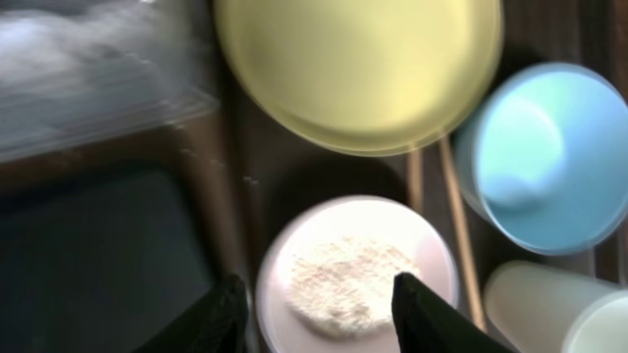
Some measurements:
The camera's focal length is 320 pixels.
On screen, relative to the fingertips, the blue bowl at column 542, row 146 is higher.
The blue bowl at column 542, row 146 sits 243 millimetres from the gripper's fingertips.
